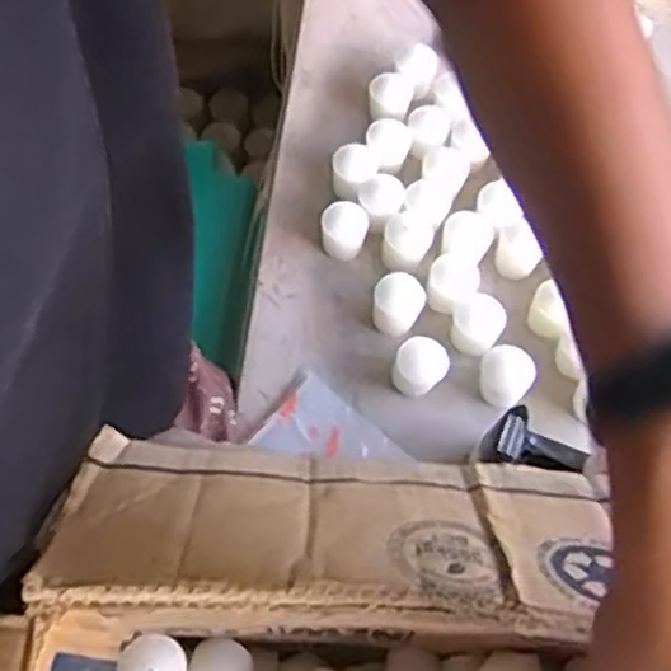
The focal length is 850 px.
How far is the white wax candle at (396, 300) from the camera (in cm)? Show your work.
Opposite edges: (399, 271), (399, 337)
Actual span ≈ 5.3 cm
Apparent span = 337 − 271 = 66 px
Distance from the camera = focal length × actual span ÷ apparent span = 850 × 5.3 ÷ 66 = 68.3 cm
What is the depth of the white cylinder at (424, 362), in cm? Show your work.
Opposite edges: (417, 335), (417, 397)
Actual span ≈ 4.9 cm
Apparent span = 397 − 335 = 62 px
Distance from the camera = focal length × actual span ÷ apparent span = 850 × 4.9 ÷ 62 = 67.2 cm
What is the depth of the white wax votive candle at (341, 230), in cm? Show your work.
Opposite edges: (345, 200), (345, 261)
Actual span ≈ 5.2 cm
Apparent span = 261 − 200 = 61 px
Distance from the camera = focal length × actual span ÷ apparent span = 850 × 5.2 ÷ 61 = 72.5 cm
